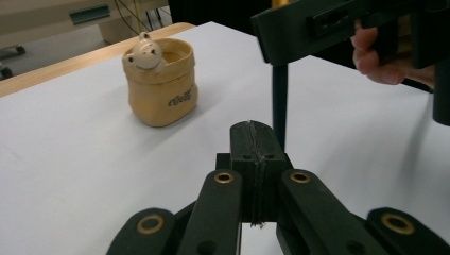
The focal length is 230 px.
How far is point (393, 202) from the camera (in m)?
0.209
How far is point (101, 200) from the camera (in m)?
0.207
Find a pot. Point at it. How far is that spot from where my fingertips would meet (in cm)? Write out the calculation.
Where the fingertips would meet: at (244, 142), depth ≈ 11.4 cm
Pot: at (160, 87), depth ≈ 24.2 cm
Ahead = object depth − fingertip depth = 24.2 − 11.4 = 12.8 cm
Right of the fingertips ≈ -7.7 cm
Down from the fingertips ≈ -4.9 cm
Straight-line distance = √(ahead² + right² + down²) = √(12.8² + (-7.7)² + (-4.9)²) = 15.7 cm
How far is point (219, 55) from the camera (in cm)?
41.7
